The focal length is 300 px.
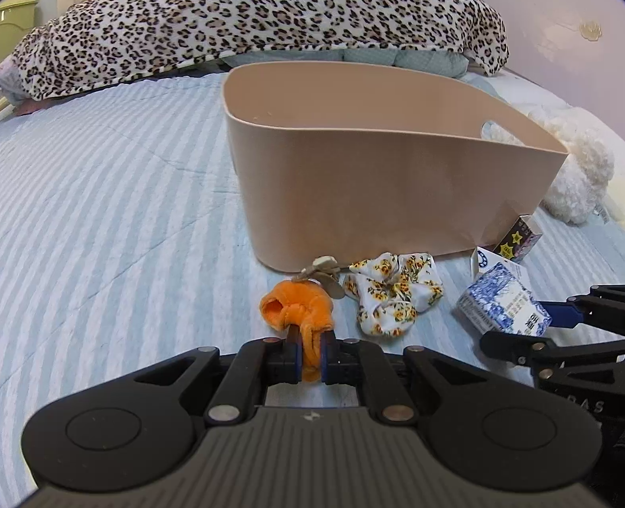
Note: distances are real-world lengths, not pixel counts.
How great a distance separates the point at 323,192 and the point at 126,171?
0.840 feet

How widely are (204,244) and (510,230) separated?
263mm

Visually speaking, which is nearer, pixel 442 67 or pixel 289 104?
pixel 289 104

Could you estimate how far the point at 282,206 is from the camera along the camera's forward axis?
0.160m

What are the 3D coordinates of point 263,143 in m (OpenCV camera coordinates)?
(-0.023, -0.052, 0.132)

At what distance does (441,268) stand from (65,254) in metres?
0.323

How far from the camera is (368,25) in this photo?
0.530 m

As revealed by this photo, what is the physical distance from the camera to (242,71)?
23.5cm

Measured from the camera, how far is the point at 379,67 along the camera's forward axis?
10.95 inches

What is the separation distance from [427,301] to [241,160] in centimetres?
14.4

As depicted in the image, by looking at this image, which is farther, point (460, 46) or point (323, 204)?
point (460, 46)

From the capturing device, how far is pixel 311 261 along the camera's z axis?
19.6cm

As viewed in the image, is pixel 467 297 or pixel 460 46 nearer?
pixel 467 297

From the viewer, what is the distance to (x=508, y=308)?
0.526 ft

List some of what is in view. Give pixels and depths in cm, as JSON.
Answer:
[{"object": "beige bin", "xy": [391, 186], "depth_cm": 15.5}, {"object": "blue-and-white tissue pack", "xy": [503, 304], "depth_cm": 16.3}, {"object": "small cartoon carton", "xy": [517, 236], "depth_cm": 21.7}, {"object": "floral scrunchie", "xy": [391, 297], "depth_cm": 18.5}, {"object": "orange plush toy", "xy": [295, 306], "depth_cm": 13.9}]

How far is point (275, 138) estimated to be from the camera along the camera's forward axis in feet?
0.420

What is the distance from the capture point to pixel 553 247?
26.4cm

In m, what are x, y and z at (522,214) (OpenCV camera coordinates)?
(0.186, -0.035, 0.214)
